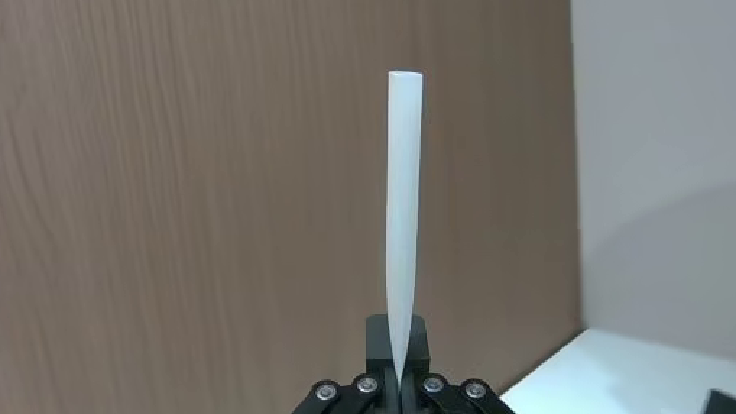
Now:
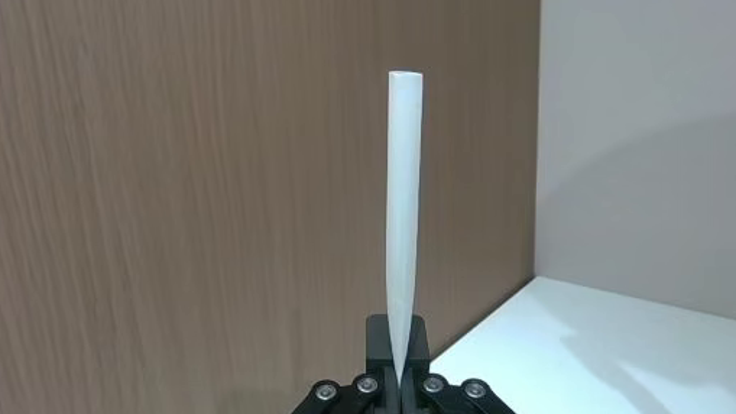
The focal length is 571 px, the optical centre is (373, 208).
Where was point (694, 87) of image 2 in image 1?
[719, 153]
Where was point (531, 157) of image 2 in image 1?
[573, 218]
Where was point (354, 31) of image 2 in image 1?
hidden
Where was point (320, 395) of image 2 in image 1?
on the gripper
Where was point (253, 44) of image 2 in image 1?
[326, 148]
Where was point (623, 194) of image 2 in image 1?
[662, 251]
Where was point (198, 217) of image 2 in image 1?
[286, 284]
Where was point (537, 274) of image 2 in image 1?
[587, 326]
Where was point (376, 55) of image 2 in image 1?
[425, 145]
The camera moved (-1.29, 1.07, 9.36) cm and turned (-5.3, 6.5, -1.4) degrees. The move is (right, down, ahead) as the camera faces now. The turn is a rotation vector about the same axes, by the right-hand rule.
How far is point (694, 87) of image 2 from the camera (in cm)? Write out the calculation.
In image 1: (719, 153)
Lens distortion: small
Corrected for the turn = (719, 153) rotated by (5.3, -6.5, 1.4) degrees = (641, 111)
Parallax in x = 641 - 694 = -53 px
Pixels from centre = 641 - 373 = 268 px
Depth = (focal length * move right - pixels from centre * move ahead) / parallax = (571 * (-1.29) - 268 * 9.36) / (-53) = (-736.59 - 2508.48) / (-53) = -3245.07 / (-53) = 61.2 cm
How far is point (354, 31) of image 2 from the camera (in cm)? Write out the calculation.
In image 1: hidden, so can't triangulate
Depth ~ 43.6 cm
